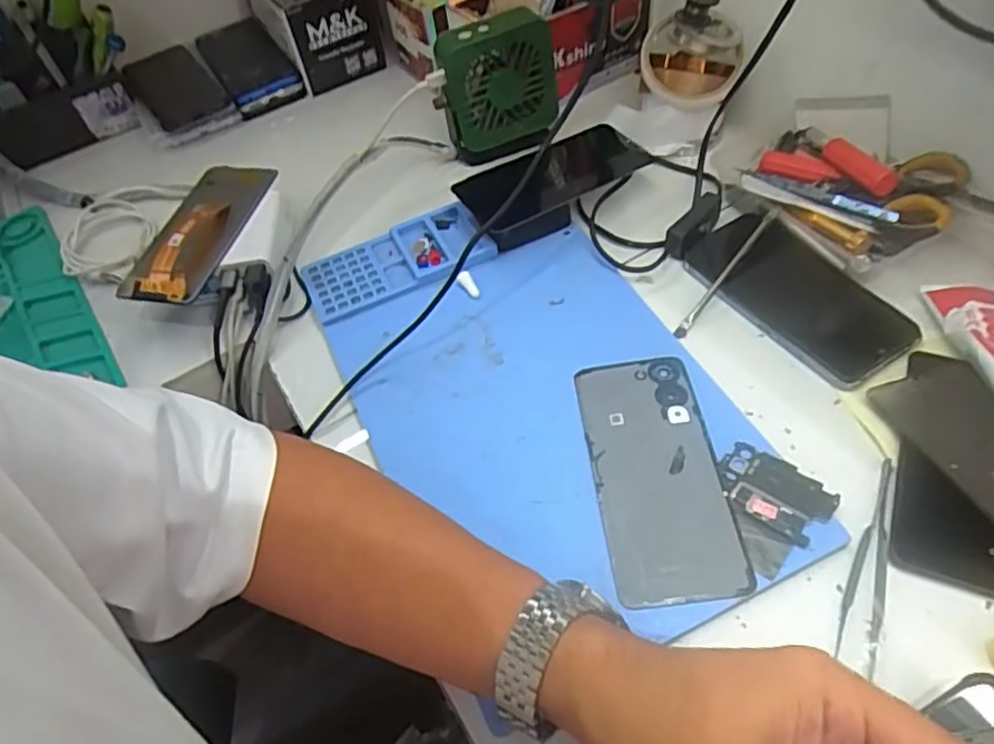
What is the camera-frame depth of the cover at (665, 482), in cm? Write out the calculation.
Opposite edges: (638, 360), (689, 603)
True size across the line of sight ≈ 15.1 cm
Apparent size = √((689 - 638)² + (603 - 360)²) = 248 px
Focal length ≈ 670 px
Distance = focal length × true size / apparent size = 670 × 15.1 / 248 = 40.8 cm
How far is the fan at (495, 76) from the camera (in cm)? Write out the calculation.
Opposite edges: (486, 17), (512, 154)
True size across the line of sight ≈ 12.4 cm
Apparent size = √((512 - 486)² + (154 - 17)²) = 139 px
Distance = focal length × true size / apparent size = 670 × 12.4 / 139 = 59.8 cm
